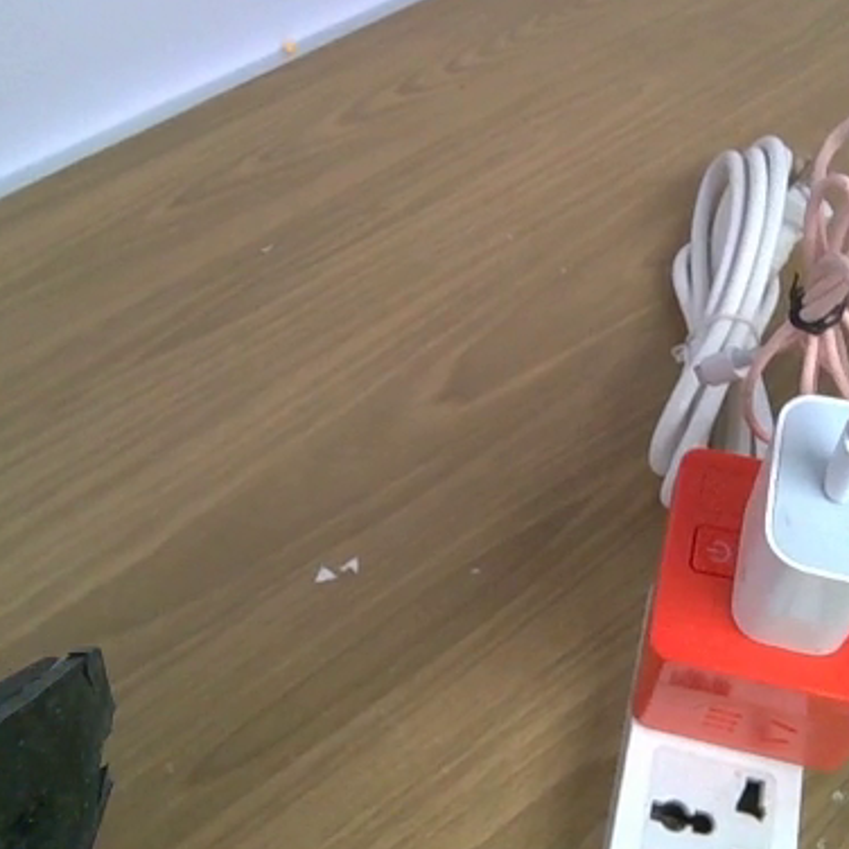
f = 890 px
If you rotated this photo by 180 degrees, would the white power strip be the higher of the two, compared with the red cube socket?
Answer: yes
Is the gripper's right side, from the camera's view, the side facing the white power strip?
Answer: yes
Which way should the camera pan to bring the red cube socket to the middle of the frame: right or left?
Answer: right
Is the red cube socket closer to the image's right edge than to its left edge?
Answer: yes
